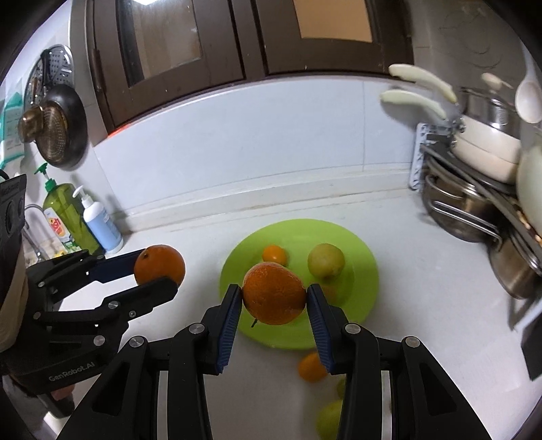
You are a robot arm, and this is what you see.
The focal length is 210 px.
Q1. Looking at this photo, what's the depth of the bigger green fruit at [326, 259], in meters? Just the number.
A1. 0.255

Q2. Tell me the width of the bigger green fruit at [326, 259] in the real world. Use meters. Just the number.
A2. 0.049

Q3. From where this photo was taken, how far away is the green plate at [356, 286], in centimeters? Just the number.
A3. 25.2

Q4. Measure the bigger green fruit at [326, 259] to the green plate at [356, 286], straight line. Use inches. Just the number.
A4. 2.2

